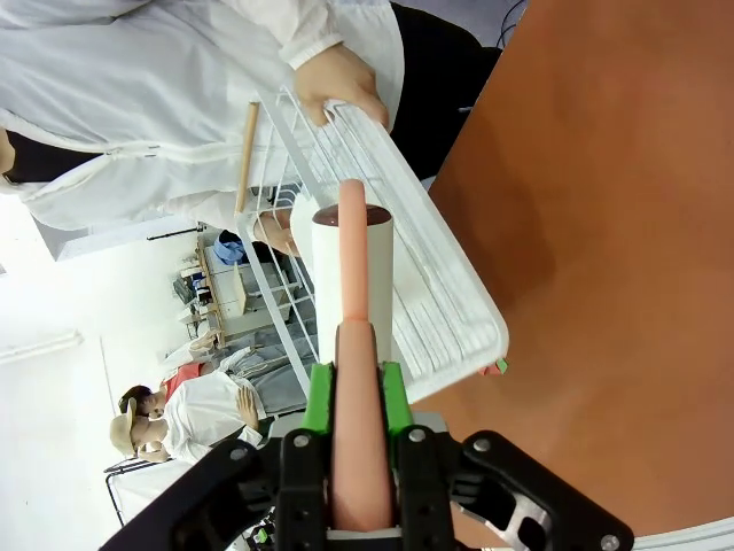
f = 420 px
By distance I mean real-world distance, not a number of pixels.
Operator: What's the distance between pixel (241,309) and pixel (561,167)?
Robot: 445.4cm
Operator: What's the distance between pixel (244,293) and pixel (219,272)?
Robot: 63.2cm
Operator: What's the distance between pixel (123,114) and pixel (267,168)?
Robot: 24.0cm
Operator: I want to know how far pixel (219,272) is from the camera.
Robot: 475.9cm
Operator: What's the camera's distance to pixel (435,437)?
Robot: 11.6cm
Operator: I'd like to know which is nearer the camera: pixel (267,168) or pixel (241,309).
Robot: Pixel (267,168)
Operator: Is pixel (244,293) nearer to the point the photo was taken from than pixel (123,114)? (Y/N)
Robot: N
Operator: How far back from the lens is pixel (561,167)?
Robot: 41.6cm
